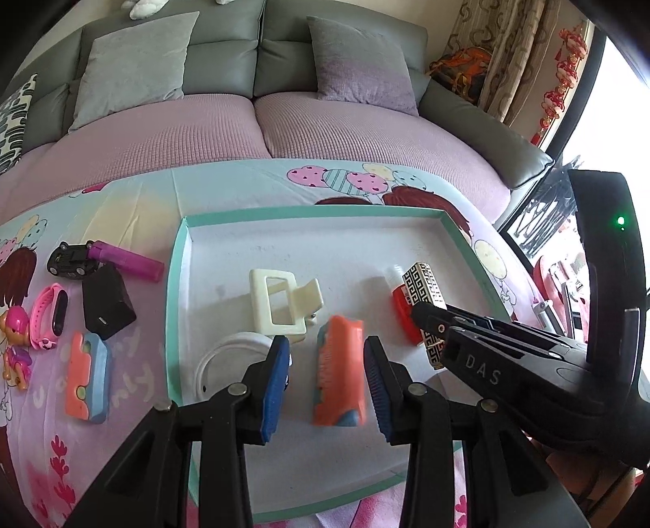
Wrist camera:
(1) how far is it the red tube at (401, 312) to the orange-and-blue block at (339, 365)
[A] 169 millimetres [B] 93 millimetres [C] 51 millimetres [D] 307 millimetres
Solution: [B]
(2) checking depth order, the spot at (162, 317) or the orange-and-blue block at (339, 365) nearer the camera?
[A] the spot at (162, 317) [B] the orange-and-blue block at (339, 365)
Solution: [B]
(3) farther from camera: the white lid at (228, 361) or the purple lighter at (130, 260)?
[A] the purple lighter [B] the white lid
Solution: [A]
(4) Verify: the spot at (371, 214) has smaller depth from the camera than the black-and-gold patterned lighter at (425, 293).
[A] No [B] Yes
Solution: [A]
